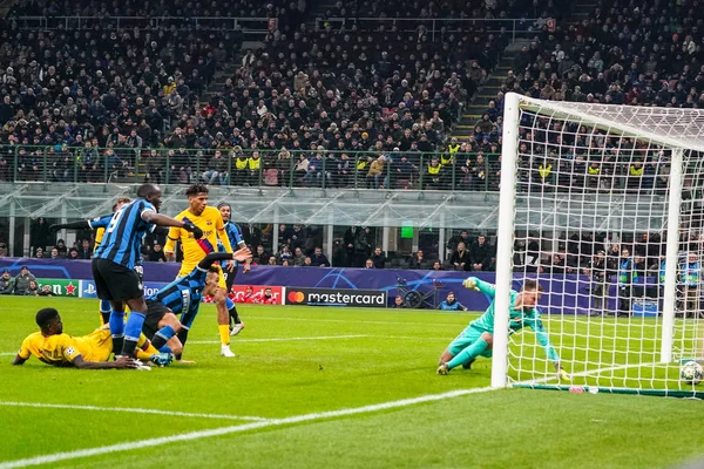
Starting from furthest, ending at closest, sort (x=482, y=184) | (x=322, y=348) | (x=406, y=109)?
(x=406, y=109) → (x=482, y=184) → (x=322, y=348)

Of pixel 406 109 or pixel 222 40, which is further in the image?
pixel 222 40

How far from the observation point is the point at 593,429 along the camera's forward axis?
8906 mm

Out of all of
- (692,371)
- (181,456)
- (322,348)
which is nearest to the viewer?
(181,456)

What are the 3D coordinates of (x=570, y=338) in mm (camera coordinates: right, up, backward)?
(3799, -1803, -20828)

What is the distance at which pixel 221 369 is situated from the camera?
13031 mm

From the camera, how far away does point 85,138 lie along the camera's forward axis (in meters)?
41.3

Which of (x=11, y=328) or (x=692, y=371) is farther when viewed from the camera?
(x=11, y=328)

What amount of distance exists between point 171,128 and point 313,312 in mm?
16025

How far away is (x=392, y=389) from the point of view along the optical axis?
11359 millimetres

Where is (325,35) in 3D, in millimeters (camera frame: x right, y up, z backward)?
(-1020, 7682, -46344)

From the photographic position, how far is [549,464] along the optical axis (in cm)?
735

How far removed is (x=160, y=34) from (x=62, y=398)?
39458 millimetres

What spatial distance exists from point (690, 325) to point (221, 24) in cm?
3634

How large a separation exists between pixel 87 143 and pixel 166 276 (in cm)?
861

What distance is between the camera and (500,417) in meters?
9.36

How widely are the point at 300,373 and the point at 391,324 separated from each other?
11497mm

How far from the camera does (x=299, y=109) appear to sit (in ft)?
133

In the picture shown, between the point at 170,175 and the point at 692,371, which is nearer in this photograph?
the point at 692,371

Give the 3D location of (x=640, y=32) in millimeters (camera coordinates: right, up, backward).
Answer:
(10038, 7053, -41812)

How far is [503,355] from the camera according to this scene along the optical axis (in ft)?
38.2

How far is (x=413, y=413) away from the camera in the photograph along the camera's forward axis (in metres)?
9.55

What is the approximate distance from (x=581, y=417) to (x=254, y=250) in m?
26.1
